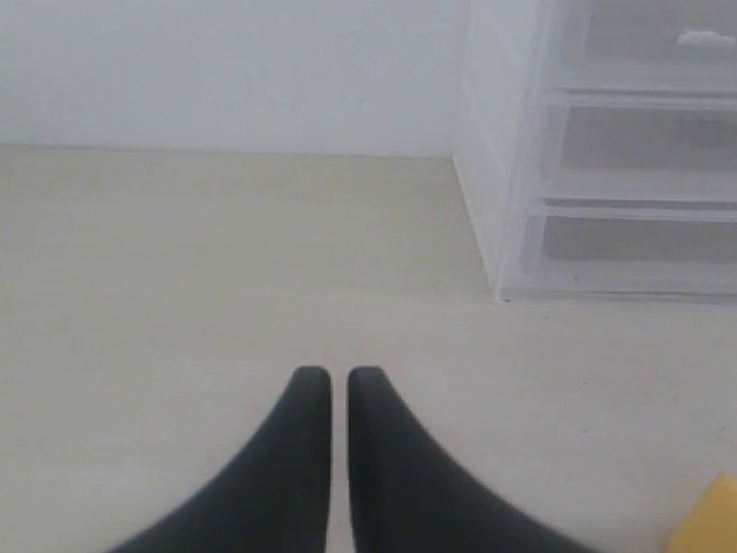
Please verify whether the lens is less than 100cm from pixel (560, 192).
Yep
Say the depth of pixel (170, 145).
~66cm
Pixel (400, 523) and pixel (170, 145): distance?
~64cm
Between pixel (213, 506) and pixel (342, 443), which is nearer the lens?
Pixel (213, 506)
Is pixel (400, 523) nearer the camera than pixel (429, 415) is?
Yep
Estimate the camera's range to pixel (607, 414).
~39cm
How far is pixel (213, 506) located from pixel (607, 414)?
~35cm
